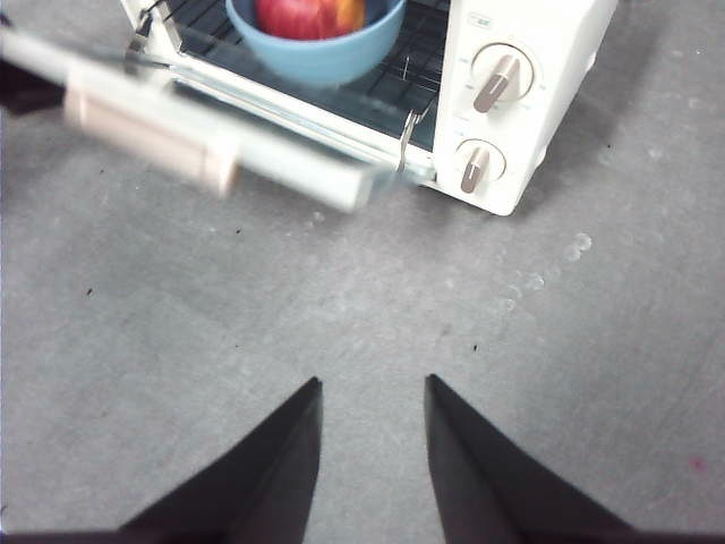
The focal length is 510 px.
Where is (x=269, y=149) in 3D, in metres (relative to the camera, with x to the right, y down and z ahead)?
(-0.046, -0.054, 0.229)

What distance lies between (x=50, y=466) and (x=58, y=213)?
0.213 m

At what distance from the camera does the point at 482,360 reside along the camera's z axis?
37.0cm

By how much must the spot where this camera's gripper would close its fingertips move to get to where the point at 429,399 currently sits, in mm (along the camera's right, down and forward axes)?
(12, -1, -10)

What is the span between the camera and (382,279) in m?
0.405

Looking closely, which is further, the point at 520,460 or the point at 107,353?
the point at 107,353

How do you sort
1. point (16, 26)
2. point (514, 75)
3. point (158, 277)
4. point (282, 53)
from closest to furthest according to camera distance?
point (514, 75)
point (282, 53)
point (158, 277)
point (16, 26)

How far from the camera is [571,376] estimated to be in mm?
363

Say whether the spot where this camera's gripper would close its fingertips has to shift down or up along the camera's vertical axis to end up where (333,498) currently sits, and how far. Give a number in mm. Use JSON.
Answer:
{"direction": "down", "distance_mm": 115}

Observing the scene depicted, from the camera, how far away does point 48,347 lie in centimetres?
38.1

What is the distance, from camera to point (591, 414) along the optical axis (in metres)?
0.350

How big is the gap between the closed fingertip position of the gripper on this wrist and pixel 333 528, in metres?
0.235

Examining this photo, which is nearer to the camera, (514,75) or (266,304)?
(514,75)

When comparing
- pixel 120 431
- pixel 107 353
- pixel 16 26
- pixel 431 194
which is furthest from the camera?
pixel 16 26

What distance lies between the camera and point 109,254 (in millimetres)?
420

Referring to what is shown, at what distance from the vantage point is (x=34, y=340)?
0.383 metres

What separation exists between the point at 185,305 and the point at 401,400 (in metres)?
0.181

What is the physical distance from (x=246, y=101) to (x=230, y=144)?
0.251 metres

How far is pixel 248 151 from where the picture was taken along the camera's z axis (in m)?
0.228

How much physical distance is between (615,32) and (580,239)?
27.6 centimetres

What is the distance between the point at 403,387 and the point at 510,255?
0.140 metres

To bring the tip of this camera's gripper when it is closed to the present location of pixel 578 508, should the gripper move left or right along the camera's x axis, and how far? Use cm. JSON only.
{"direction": "right", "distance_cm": 2.7}

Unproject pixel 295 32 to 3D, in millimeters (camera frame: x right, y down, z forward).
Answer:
(-53, -164, 354)

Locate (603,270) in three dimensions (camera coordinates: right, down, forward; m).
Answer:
(0.183, 0.000, 0.405)

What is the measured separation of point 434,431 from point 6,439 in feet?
1.202

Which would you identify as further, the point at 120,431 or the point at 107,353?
the point at 107,353

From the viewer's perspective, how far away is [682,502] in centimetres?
32.2
